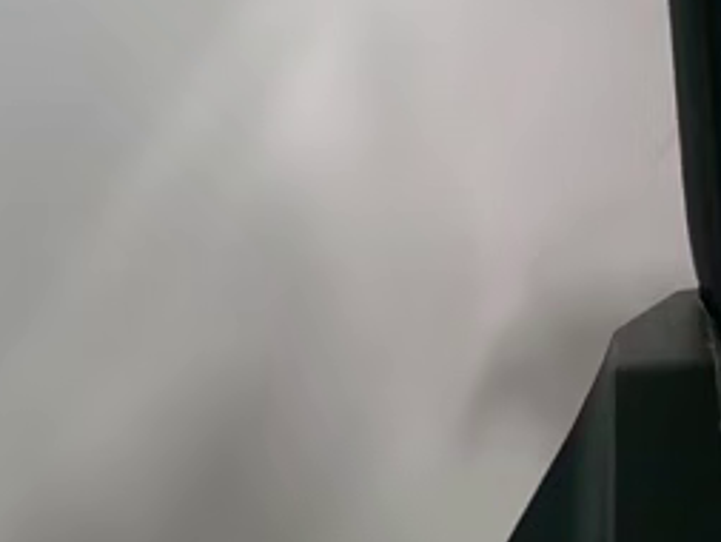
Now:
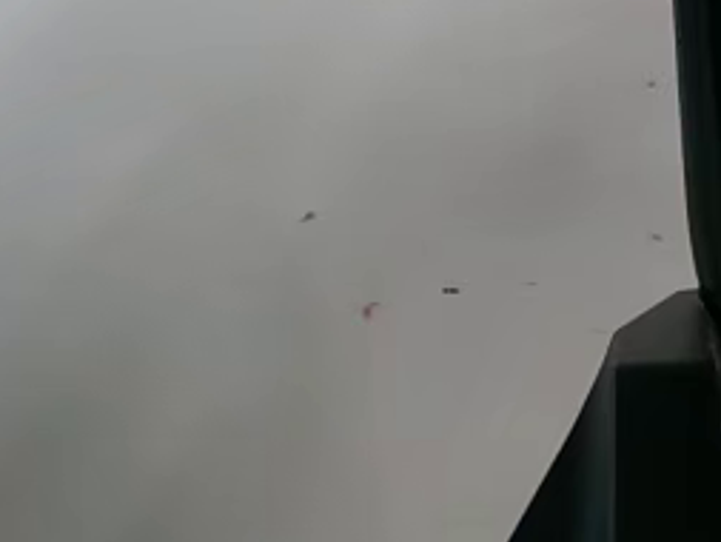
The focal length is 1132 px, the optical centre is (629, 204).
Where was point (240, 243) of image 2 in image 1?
out of view
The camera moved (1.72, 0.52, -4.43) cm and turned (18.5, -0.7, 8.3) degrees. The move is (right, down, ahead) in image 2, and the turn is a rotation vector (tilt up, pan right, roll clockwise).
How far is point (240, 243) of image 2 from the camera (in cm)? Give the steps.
Same point in image 1: out of view, so can't triangulate
Depth by eye: about 25.1 cm
